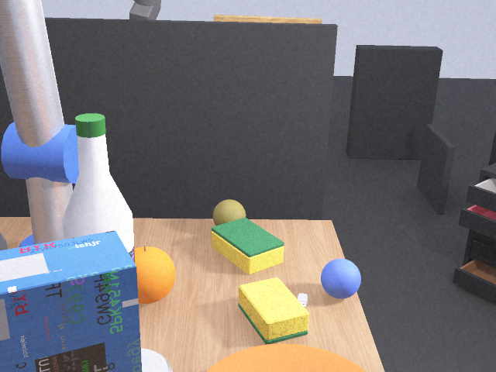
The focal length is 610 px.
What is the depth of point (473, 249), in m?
2.21
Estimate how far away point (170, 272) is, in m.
0.83
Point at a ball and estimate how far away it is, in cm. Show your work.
Location: (228, 211)
Edge pixels: (213, 215), (242, 206)
Size in the image = sqrt((242 - 213)**2 + (215 - 206)**2) = 30 px
Real size ~ 5.1 cm
Depth = focal length * real size / size in the image = 610 * 5.1 / 30 = 103.7 cm
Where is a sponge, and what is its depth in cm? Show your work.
Location: (247, 245)
Edge pixels: (217, 225), (275, 264)
Size in the image = sqrt((275 - 217)**2 + (264 - 225)**2) = 70 px
Real size ~ 11.7 cm
Depth = focal length * real size / size in the image = 610 * 11.7 / 70 = 102.0 cm
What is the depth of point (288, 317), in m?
0.77
